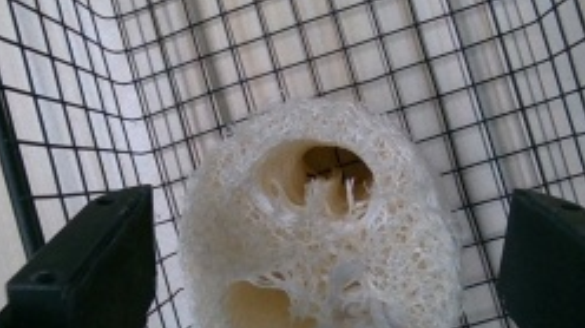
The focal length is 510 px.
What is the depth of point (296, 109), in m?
0.09
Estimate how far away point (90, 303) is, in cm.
7.0
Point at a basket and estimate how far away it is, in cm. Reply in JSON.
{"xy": [498, 15], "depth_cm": 17.5}
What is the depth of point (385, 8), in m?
0.18
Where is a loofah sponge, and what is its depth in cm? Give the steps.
Pixel: (321, 246)
Edges: (185, 270), (451, 227)
Size in the image = √((451 - 185)² + (270 - 227)²) = 269 px
Real size ≈ 4.4 cm
Depth = focal length × real size / size in the image = 510 × 4.4 / 269 = 8.3 cm
